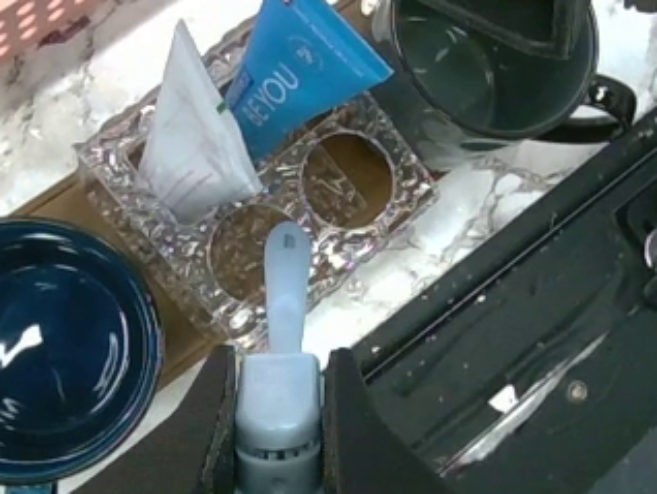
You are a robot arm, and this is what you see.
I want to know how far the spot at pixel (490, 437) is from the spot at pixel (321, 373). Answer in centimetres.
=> 31.6 centimetres
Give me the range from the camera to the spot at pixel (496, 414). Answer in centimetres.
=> 43.0 centimetres
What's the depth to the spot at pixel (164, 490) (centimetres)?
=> 8.3 centimetres
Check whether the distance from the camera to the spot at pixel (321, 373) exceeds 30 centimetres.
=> No
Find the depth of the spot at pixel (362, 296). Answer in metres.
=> 0.418 metres
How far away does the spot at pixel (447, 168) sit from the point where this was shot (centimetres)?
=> 38.6 centimetres
